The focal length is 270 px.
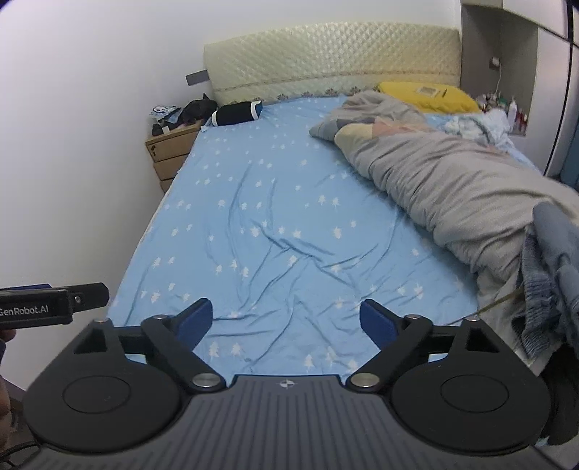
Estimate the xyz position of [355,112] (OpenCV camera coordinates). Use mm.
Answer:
(342, -620, 1223)

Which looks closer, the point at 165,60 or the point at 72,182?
the point at 72,182

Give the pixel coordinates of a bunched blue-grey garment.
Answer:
(554, 275)

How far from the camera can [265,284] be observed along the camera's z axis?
663mm

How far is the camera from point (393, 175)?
0.716 meters

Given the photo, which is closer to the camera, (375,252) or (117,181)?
(375,252)

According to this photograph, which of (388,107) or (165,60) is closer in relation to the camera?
(388,107)

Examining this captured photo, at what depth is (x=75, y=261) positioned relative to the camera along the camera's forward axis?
3.132 ft

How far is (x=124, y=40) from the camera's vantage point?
44.61 inches

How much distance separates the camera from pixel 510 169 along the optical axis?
18.53 inches

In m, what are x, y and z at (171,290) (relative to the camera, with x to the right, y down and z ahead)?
(-0.327, 0.151, 0.697)

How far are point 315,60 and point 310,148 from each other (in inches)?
31.62

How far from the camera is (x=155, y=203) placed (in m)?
1.670

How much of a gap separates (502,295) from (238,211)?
793 mm

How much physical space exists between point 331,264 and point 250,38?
60.24 inches

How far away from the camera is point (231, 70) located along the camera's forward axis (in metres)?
1.501

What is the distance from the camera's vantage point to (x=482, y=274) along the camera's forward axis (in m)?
0.505

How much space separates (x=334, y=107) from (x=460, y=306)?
4.253 feet
